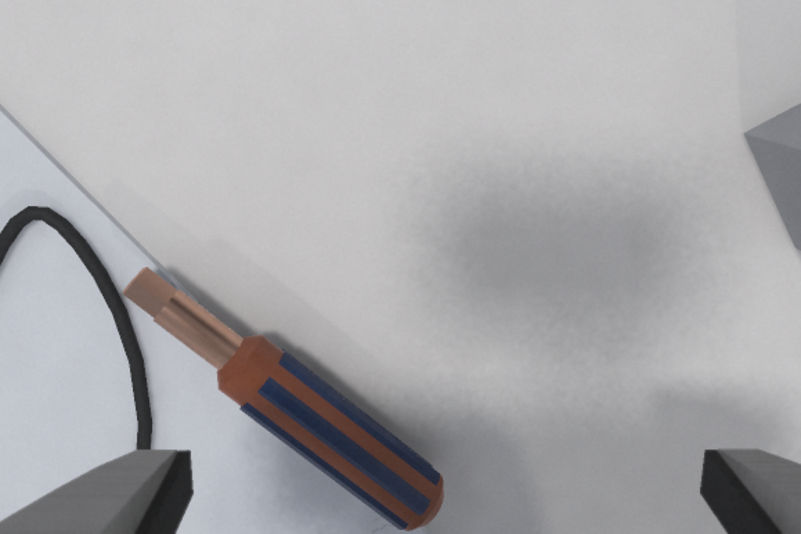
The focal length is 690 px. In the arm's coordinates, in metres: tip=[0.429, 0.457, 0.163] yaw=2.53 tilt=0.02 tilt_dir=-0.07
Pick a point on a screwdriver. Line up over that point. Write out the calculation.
Screwdriver: pixel (300, 408)
Where the gripper would land: (435, 326)
Offset right in the picture ≈ -0.034 m
Offset up in the picture ≈ -0.013 m
Picture right, in the arm's axes = (cos(yaw), sin(yaw)) = (cos(2.53), sin(2.53)) = (-0.819, 0.574)
Picture up, in the arm's axes = (-sin(yaw), cos(yaw)) = (-0.574, -0.819)
Move = offset right * picture right + offset up * picture up = -0.034 * (-0.819, 0.574) + (-0.013) * (-0.574, -0.819) = (0.035, -0.009) m
New position = tip + move = (0.429, 0.457) + (0.035, -0.009) = (0.464, 0.448) m
Distance to move = sqrt(0.035^2 + (-0.009)^2) = 0.036 m
Lined up to begin with (within 0.02 m)? 0.036 >= 0.02, so no
